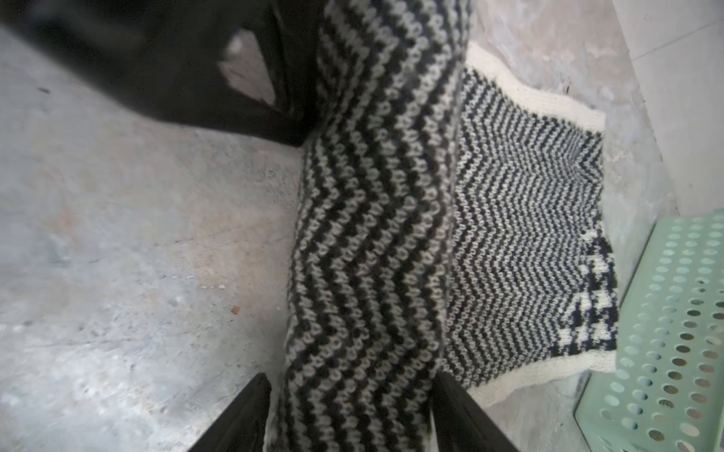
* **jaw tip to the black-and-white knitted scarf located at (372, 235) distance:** 5.0 cm.
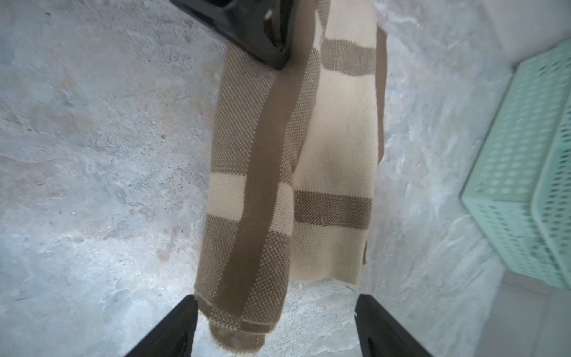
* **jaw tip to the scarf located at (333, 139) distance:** 16.8 cm.
